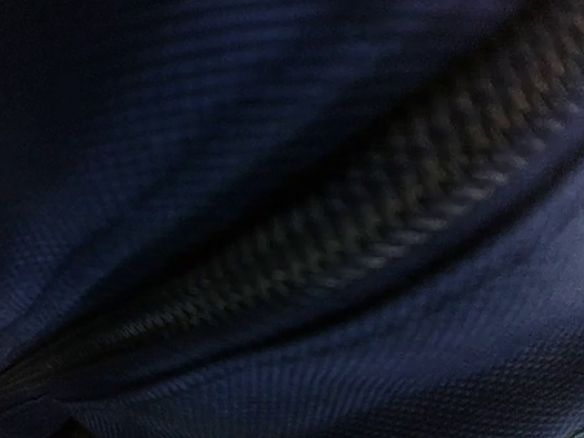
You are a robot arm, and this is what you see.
farther from lens, point (583, 437) or point (171, 362) ... Point (583, 437)
point (70, 436) z distance from camera ... 3 inches
distance from camera to point (101, 367) ... 3 inches
Distance (point (583, 437), point (70, 436)) ... 28 inches
estimated depth of point (146, 388) ... 3 inches
distance from camera to point (65, 335) ... 3 inches
